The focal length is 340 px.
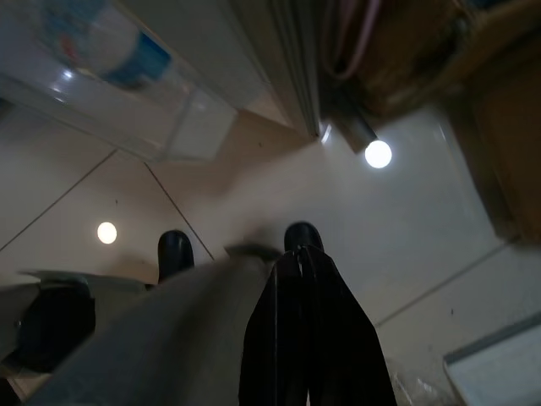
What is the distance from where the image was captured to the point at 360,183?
58.0 centimetres

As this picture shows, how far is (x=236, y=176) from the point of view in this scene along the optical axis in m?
0.60

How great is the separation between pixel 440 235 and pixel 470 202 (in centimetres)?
7.2

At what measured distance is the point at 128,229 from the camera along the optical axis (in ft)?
2.06

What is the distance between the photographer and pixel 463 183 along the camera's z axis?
0.56 m

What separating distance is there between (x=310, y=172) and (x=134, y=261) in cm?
36.1

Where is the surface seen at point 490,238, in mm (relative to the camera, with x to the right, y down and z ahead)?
(366, 67, 559)

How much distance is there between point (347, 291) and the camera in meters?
0.08

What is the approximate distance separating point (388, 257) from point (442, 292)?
0.11m

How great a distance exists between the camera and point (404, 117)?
56.7 centimetres

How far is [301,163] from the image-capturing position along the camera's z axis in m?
0.58

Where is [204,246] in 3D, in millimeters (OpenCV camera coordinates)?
(-118, 89, 617)

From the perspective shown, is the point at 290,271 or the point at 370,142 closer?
the point at 290,271

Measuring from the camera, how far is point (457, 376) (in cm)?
55.7

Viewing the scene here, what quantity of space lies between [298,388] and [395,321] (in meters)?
0.59

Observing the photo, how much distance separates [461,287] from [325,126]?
0.35 m

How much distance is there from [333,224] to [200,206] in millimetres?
235

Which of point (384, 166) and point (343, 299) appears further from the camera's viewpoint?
point (384, 166)

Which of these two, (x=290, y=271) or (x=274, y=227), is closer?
(x=290, y=271)

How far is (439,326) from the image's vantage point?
57.2cm

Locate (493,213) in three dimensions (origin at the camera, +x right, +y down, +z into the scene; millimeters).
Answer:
(370, 27, 559)
